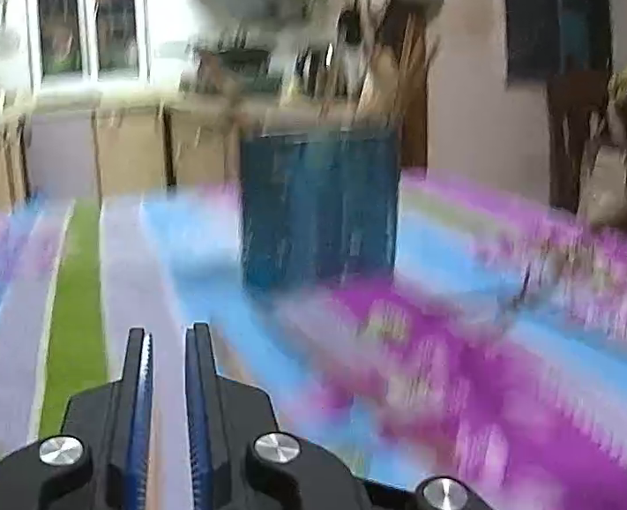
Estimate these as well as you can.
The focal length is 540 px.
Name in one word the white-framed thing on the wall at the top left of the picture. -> Window
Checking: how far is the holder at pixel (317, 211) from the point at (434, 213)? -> 307 millimetres
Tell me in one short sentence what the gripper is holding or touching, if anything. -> The gripper is empty and doesn't seem to be touching anything.
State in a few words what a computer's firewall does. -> Filters network traffic
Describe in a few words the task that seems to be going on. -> Possibly approaching a blue container
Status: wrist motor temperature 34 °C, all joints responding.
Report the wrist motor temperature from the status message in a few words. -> 34 °C
